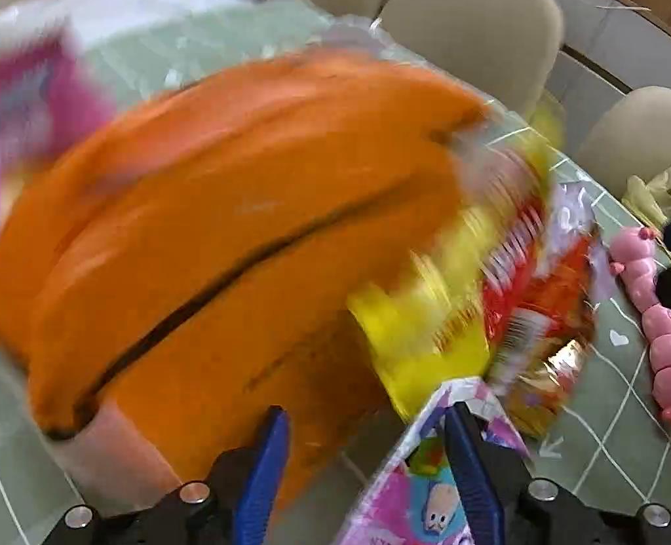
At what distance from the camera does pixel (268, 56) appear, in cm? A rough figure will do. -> approximately 35 centimeters
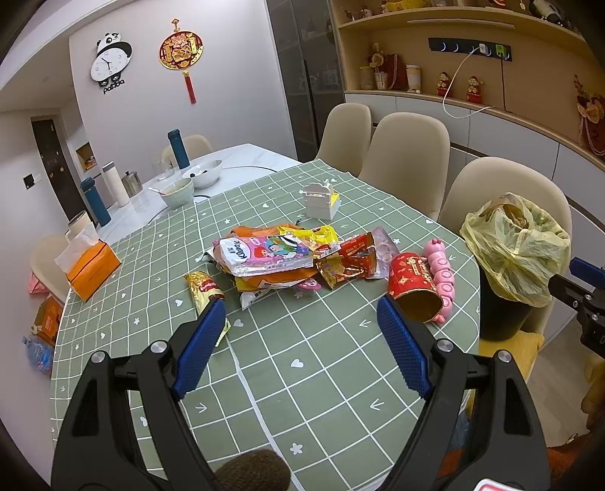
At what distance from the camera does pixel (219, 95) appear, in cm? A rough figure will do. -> approximately 161 centimeters
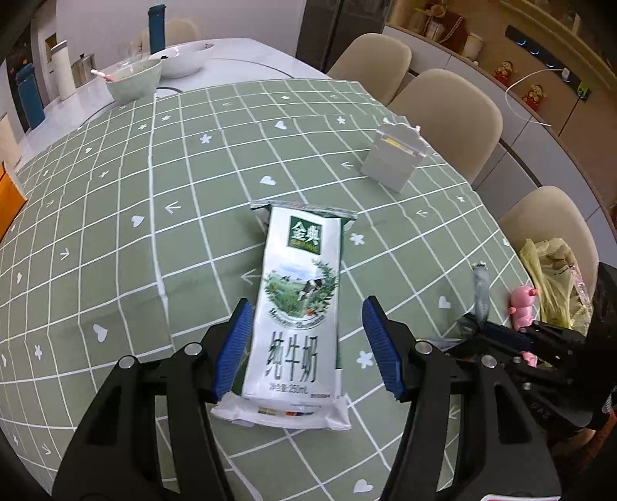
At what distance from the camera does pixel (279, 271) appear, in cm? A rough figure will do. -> approximately 15 centimeters
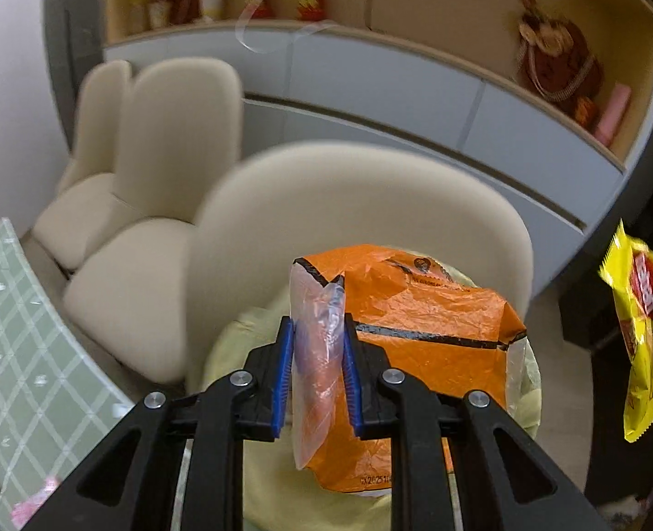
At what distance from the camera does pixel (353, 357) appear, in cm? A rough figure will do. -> approximately 9 centimeters
